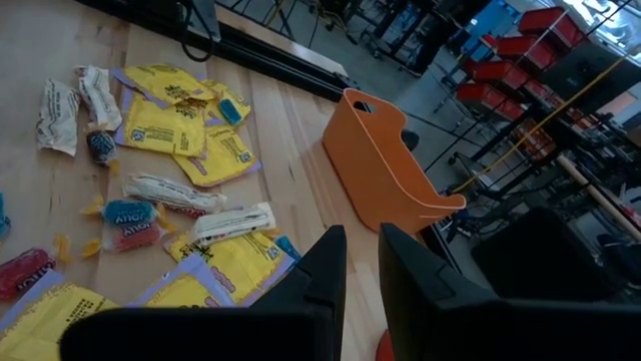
The depth of the spot at [394, 183] is 356 mm.
From the camera's viewpoint, the farther of the spot at [486, 132] and the spot at [395, 237] is the spot at [486, 132].
In this photo, of the spot at [473, 246] and the spot at [97, 135], the more distant one is the spot at [473, 246].
The distance between the lens and the spot at [355, 172] is 410 mm.
Going straight from the spot at [355, 172] to the spot at [395, 237] covers 320 mm.
